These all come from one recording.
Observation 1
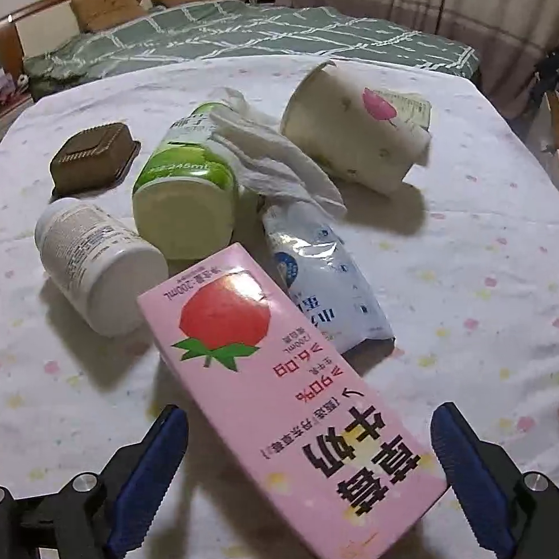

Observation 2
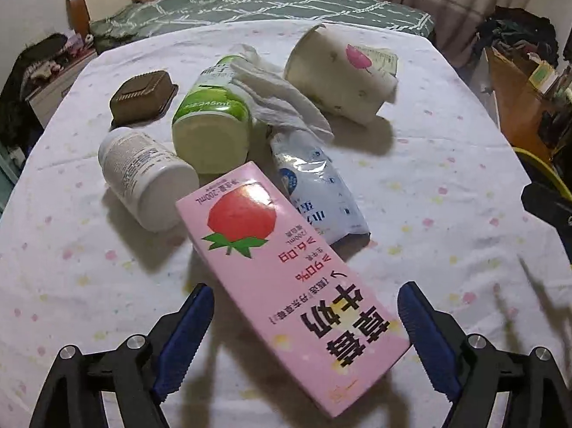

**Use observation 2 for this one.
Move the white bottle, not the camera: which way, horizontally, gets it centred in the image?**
Right

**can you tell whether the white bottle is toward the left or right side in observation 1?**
Left

